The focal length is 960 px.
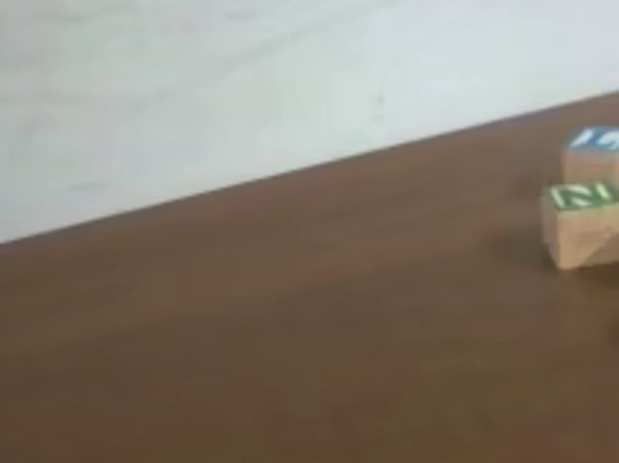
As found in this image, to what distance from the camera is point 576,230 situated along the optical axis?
46.7 cm

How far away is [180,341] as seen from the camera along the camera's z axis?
0.466 metres

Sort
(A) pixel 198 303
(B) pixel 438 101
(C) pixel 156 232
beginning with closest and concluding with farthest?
(A) pixel 198 303
(C) pixel 156 232
(B) pixel 438 101

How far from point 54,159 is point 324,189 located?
17.0cm

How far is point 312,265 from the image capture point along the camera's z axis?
1.696 ft

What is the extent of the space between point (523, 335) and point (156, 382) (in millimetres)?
163

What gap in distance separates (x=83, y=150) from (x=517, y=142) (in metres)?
0.266

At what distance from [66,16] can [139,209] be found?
131mm

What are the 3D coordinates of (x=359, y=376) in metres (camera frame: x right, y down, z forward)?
(0.020, 0.063, 0.419)

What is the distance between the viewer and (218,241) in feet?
1.840

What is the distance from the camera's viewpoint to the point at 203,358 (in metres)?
0.449

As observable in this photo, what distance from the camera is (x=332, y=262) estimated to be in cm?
51.6

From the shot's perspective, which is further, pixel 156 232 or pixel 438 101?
pixel 438 101

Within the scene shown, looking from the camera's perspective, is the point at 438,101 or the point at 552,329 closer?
the point at 552,329

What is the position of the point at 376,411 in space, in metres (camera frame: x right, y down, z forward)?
(0.026, 0.074, 0.396)

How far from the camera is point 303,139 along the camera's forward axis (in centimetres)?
62.7

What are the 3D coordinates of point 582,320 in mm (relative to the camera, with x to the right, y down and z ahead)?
(114, 40, 434)

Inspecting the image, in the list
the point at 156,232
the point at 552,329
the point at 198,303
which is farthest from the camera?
the point at 156,232

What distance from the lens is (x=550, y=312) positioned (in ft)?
1.452

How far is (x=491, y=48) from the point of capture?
0.629 meters

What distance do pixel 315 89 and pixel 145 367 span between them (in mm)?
238

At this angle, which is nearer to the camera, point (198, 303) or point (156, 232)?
point (198, 303)

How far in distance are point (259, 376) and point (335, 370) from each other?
0.034 metres
